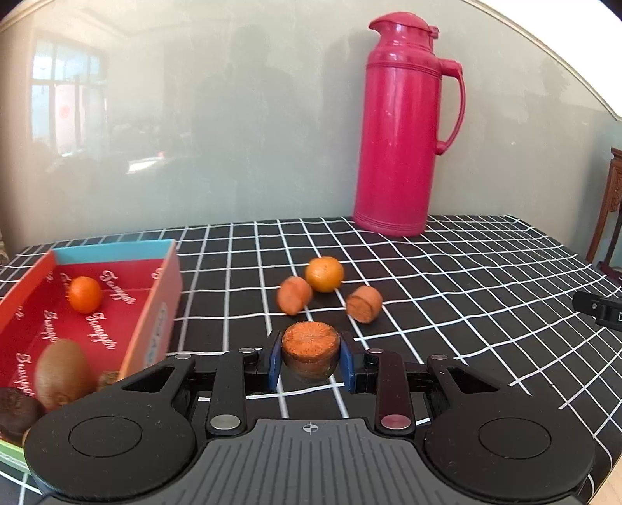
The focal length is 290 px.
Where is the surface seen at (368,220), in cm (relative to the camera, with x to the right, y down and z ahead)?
(9.6, -7.9, 47.2)

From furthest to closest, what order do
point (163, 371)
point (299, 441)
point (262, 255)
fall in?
point (262, 255), point (163, 371), point (299, 441)

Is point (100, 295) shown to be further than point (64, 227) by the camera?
No

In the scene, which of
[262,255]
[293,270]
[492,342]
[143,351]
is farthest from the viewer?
[262,255]

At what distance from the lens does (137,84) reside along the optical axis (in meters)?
0.357

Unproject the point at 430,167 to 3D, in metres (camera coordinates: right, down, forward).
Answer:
(0.198, -0.167, 0.431)

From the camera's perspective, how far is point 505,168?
588mm

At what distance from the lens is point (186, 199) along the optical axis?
0.477 meters

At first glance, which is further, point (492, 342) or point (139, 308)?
point (139, 308)

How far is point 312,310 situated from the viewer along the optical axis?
11.08 inches

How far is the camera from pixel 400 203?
443 millimetres

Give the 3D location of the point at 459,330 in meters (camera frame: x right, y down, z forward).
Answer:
(0.147, 0.062, 0.257)

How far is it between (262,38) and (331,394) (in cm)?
52.1

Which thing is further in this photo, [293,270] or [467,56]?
[467,56]

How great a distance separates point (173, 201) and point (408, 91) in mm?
436

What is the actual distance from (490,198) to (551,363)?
540 mm

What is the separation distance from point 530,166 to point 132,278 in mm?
922

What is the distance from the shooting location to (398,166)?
16.55 inches

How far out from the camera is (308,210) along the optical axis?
0.539m

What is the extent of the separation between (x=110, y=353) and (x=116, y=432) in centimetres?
20.1

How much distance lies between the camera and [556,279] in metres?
0.354

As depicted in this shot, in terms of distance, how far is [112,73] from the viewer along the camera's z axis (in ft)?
1.085

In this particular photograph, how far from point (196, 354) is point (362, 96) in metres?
0.490
